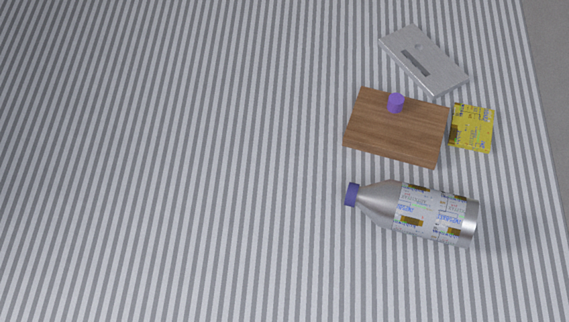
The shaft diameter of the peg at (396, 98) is 2.2 centimetres.
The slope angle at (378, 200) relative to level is 42 degrees.
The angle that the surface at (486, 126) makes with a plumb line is 90 degrees.
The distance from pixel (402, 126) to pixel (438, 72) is 12.2 centimetres.
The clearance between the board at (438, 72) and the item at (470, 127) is 2.3 centimetres.
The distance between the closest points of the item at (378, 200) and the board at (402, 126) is 5.8 centimetres.
